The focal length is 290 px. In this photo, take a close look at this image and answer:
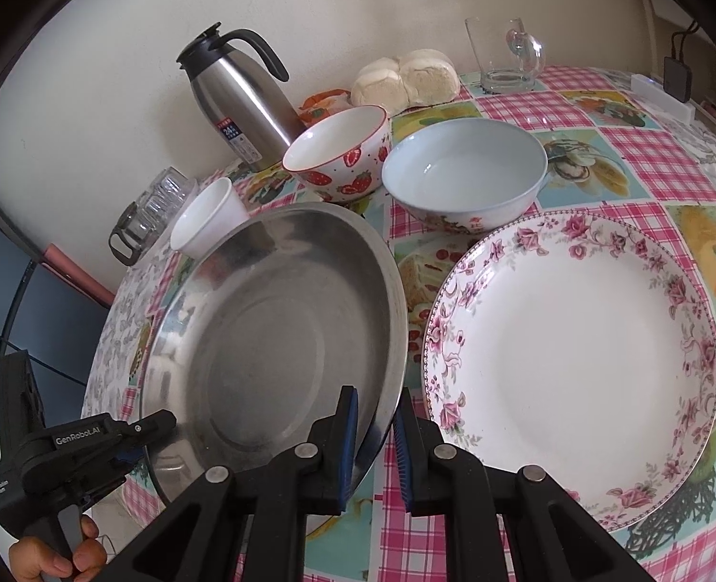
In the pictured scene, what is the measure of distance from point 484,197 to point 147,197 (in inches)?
26.04

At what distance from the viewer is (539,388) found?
128 millimetres

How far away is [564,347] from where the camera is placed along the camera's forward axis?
132mm

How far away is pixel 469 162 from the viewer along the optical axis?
0.201 meters

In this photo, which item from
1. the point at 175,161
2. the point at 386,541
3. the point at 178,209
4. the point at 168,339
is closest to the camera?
the point at 386,541

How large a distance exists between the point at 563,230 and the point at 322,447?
0.179 metres

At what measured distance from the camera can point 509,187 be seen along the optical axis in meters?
0.171

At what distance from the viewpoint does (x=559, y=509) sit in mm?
43

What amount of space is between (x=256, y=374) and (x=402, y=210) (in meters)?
0.179

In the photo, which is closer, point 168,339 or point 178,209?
point 168,339

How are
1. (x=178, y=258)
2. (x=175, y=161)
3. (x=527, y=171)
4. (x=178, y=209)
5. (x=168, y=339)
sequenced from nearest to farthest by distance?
(x=527, y=171), (x=168, y=339), (x=178, y=258), (x=178, y=209), (x=175, y=161)

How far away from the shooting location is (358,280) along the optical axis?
0.581 ft

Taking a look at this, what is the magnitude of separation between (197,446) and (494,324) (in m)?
0.223

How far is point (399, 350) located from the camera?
0.373ft

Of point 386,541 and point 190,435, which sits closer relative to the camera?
point 386,541

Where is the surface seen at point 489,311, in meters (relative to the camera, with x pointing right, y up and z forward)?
(0.077, -0.011, 0.159)

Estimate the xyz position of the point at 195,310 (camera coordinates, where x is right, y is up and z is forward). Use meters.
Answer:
(-0.146, -0.015, 0.235)

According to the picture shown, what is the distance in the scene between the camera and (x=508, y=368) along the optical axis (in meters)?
0.141

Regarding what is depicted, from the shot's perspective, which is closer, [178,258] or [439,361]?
[439,361]

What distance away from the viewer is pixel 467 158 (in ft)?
0.664

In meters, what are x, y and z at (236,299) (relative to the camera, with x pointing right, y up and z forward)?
(-0.102, -0.005, 0.232)

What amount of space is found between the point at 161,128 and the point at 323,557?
33.08 inches

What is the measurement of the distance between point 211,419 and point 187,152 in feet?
2.252
